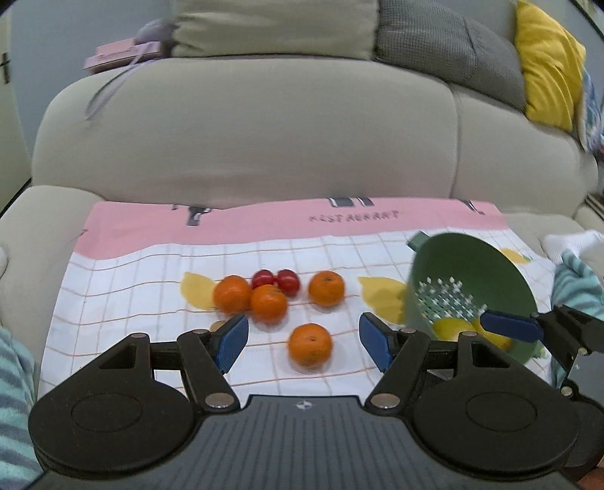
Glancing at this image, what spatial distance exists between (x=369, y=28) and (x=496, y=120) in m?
0.391

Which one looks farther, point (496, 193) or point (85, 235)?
point (496, 193)

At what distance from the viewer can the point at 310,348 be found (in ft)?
0.884

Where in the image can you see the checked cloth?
[132, 287]

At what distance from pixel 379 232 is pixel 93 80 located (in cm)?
66.6

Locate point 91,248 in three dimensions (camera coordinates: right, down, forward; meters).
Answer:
(-0.359, -0.006, 0.378)

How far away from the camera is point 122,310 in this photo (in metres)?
0.315

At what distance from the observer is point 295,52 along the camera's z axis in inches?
18.04

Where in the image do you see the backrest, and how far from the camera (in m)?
[302,143], 0.490 m

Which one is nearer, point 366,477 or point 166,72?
point 366,477

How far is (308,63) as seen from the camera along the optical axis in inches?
17.81

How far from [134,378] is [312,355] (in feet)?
0.738

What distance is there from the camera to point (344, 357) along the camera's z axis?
297 mm

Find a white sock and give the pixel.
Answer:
[570,241]

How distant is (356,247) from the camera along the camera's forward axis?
430mm

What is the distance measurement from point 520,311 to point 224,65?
0.627 meters

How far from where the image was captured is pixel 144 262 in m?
0.366

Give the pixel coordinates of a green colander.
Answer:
(472,287)

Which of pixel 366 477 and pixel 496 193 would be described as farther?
pixel 496 193

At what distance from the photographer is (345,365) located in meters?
0.290

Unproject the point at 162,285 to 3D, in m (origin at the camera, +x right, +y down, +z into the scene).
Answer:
(-0.189, 0.044, 0.341)
